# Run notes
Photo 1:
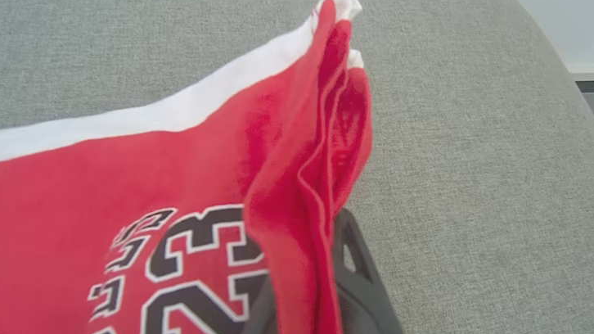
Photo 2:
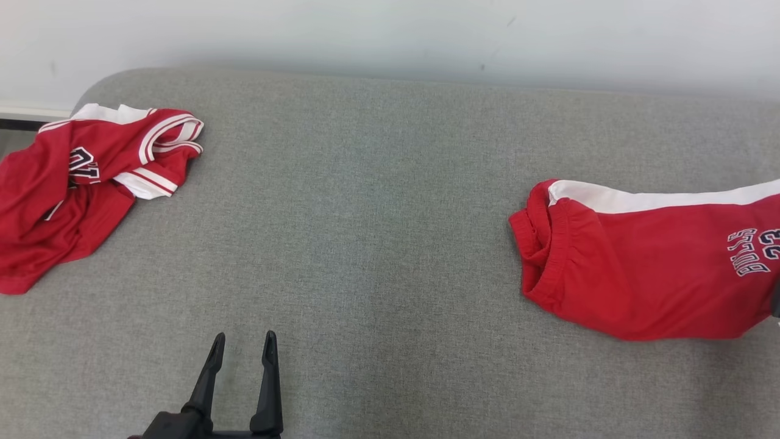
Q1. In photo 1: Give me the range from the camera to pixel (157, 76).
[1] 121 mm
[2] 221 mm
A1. 2

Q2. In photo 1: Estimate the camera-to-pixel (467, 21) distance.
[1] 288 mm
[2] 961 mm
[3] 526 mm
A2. 1

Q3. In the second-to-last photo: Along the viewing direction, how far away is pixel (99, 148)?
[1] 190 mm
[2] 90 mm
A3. 1

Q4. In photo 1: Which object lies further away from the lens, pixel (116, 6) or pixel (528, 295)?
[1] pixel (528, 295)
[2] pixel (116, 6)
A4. 2

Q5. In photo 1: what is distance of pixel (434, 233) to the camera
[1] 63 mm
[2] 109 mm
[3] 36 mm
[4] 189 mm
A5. 4

